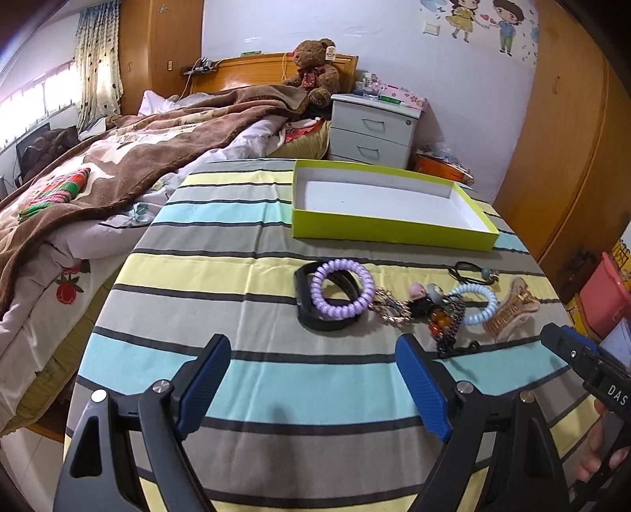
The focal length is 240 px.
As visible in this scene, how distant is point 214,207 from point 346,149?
95.0 centimetres

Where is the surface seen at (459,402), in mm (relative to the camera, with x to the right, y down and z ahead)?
(52, 46, 64)

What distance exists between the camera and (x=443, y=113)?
3.413ft

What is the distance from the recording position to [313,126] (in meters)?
0.99

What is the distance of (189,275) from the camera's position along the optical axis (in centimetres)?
20.8

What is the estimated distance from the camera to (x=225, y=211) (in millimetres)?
284

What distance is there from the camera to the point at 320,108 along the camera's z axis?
1.01 metres

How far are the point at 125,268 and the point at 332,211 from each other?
10.03 inches

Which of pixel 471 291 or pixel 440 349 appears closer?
pixel 440 349

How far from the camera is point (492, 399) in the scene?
61 millimetres

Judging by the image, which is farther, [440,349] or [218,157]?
[218,157]

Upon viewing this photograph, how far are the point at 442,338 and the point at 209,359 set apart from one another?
16.9 centimetres

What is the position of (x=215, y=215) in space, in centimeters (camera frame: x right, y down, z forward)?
(-11.9, -6.9, 27.8)

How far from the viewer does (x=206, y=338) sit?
0.551 ft

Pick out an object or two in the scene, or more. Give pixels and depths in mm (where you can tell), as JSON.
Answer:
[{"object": "bead", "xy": [473, 273]}, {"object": "lime-green tray", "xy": [390, 228], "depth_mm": 247}, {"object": "brown blanket", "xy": [138, 157], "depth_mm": 522}, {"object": "teddy bear", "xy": [313, 71], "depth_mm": 945}, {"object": "pale blue coil hair tie", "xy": [478, 301]}, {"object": "purple coil hair tie", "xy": [342, 288]}]

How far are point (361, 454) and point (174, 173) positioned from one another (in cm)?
63.1

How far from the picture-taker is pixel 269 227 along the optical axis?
0.26m

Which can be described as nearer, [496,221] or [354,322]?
[354,322]
